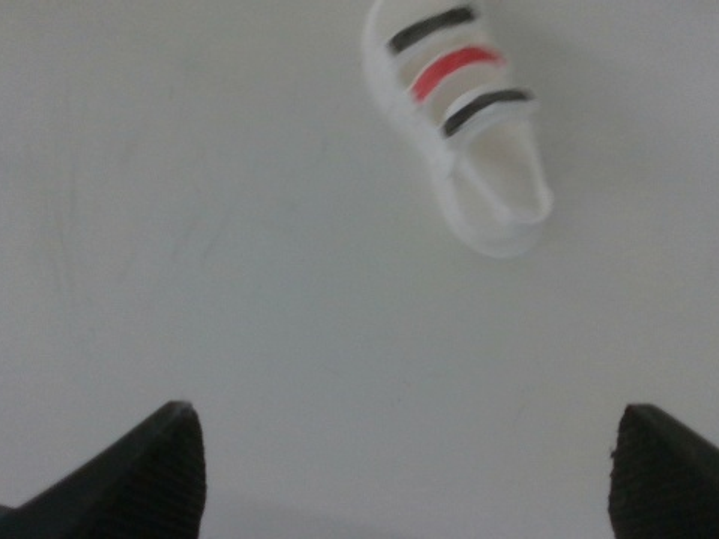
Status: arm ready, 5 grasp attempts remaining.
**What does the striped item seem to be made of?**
It seems to be made of a smooth, molded plastic or rubber.

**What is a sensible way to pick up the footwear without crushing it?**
Grip it gently by its sides.

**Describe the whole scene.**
A small white shoe with two black bands and one red band lies on a plain, pale surface near the top of the view. Two dark gripper fingers reach in from the bottom corners. The picture is a bit blurry, and the rest of the surface is empty.

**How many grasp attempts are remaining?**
5 attempts

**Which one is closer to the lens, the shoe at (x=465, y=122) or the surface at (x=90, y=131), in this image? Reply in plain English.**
Of the shoe at (x=465, y=122) and the surface at (x=90, y=131), the shallower in depth is the shoe at (x=465, y=122).

